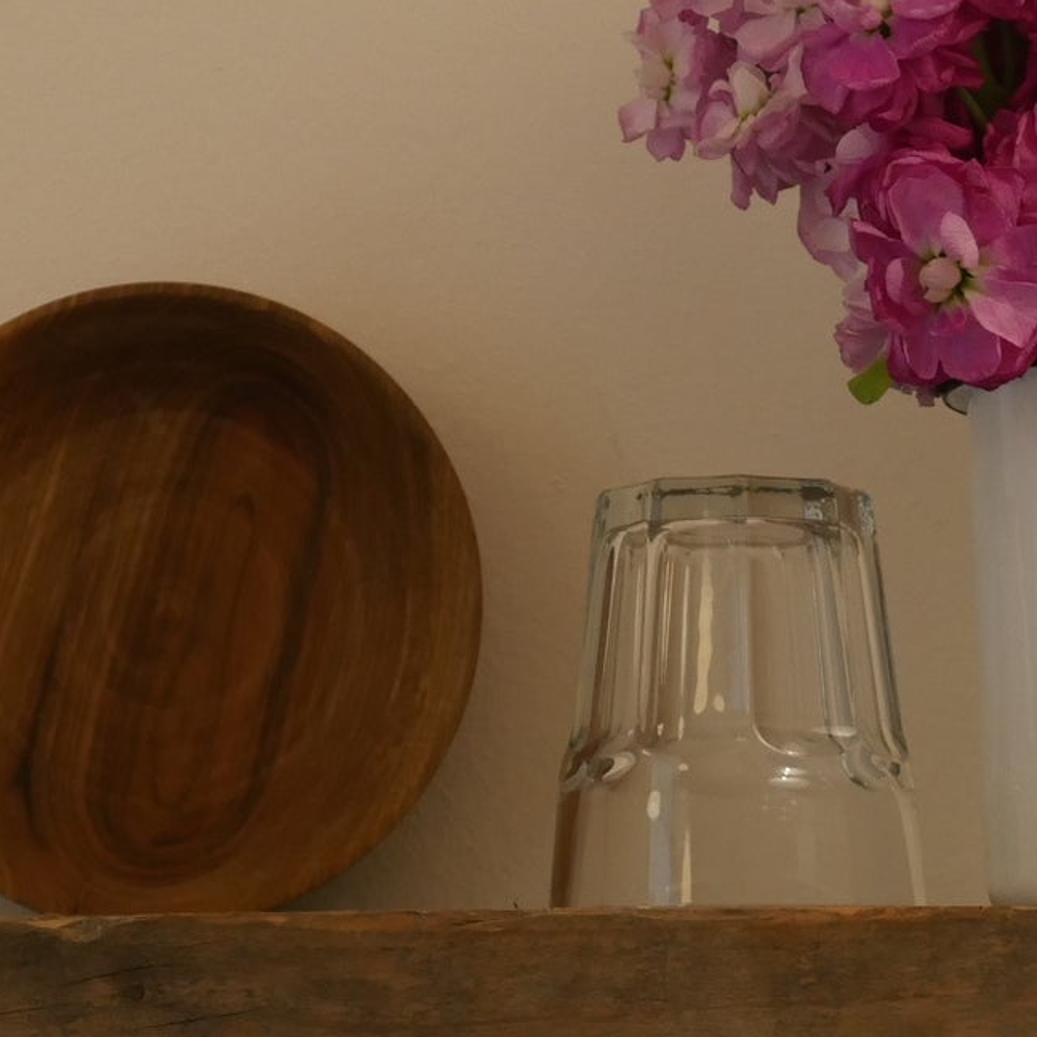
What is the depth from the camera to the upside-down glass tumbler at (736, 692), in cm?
78.6
